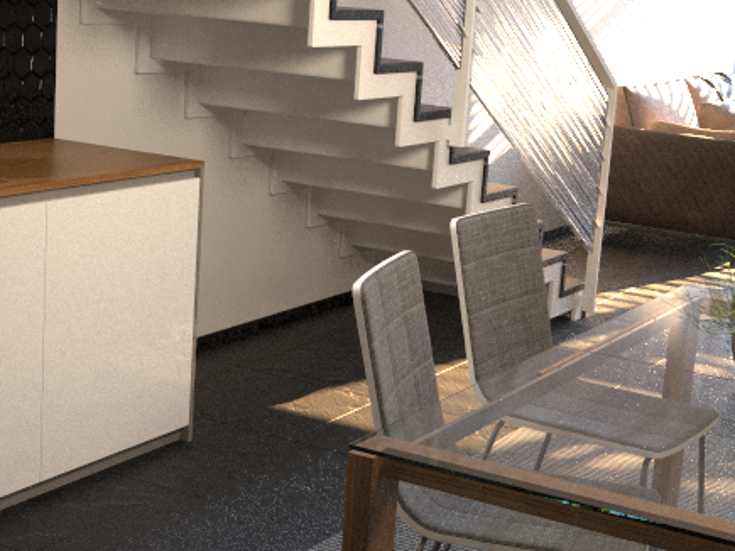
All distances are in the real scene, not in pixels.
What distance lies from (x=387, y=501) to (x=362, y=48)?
7.73 ft

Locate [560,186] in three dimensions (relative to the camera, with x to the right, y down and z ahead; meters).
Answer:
(0.79, -0.36, 6.13)

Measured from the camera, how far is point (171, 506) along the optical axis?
414 centimetres

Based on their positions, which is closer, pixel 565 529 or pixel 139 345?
pixel 565 529

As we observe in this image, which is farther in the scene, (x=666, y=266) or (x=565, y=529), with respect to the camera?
(x=666, y=266)

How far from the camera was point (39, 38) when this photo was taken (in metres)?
4.67

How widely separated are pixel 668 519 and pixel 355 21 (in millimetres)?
2640

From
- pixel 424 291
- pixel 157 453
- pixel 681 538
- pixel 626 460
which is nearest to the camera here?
pixel 681 538

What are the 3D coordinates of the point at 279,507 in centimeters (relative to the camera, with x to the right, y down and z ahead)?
(-25, 65, 418)

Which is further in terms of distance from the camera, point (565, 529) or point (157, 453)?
point (157, 453)

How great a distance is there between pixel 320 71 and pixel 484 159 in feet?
3.24

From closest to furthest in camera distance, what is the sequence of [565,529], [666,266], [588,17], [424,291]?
[565,529]
[424,291]
[666,266]
[588,17]

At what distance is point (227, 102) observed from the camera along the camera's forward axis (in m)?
5.37

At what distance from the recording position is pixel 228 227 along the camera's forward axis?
5.78 metres

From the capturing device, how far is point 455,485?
98.4 inches

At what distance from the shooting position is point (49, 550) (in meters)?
3.78

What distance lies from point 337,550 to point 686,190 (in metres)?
4.82

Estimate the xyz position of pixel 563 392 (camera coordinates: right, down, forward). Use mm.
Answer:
(383, 230, 2929)

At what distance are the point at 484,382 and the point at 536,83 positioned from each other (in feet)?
9.77

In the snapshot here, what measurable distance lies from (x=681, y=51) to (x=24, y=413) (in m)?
7.13

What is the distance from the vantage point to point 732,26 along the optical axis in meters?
11.1

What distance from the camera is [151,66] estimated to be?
203 inches

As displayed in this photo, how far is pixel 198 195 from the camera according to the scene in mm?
4524
